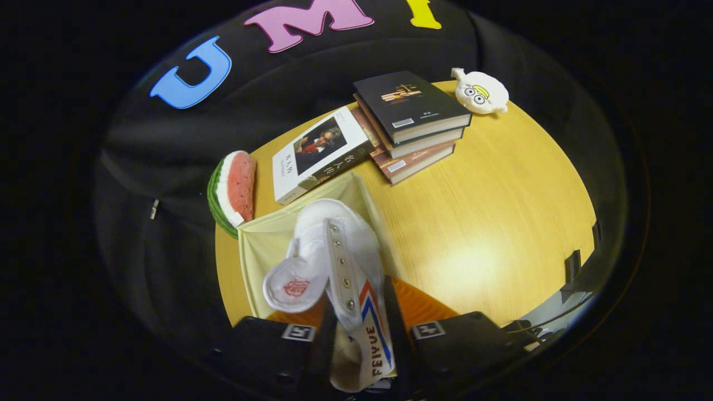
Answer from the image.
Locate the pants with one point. not in frame
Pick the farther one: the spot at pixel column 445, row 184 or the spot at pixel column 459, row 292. the spot at pixel column 445, row 184
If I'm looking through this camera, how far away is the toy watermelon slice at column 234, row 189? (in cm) 38 cm
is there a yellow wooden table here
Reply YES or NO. YES
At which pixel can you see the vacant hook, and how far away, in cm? not in the image
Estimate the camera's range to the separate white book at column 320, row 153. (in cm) 36 cm
